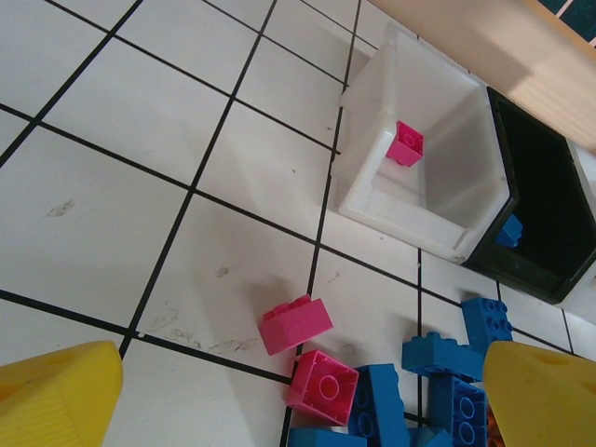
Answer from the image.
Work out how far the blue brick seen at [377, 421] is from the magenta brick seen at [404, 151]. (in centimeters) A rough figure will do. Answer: Roughly 24 cm
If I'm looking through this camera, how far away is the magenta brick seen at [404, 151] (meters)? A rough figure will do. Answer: Roughly 0.35 m
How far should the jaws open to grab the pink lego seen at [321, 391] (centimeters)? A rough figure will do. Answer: Roughly 4 cm
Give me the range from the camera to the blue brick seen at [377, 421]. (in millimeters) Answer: Roughly 205 mm
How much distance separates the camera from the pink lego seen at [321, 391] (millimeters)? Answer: Roughly 207 mm
